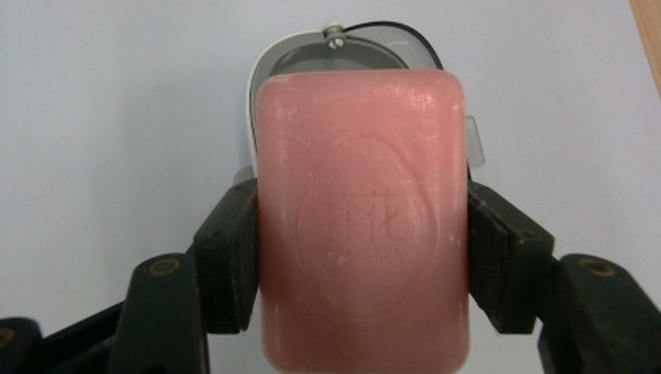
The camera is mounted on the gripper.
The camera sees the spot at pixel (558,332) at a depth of 6.4 cm.
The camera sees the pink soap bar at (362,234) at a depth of 7.9 cm.
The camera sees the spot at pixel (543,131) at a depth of 20.2 cm.
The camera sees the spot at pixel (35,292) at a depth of 17.2 cm.
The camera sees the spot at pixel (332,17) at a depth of 20.4 cm.
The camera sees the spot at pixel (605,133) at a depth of 20.4 cm.
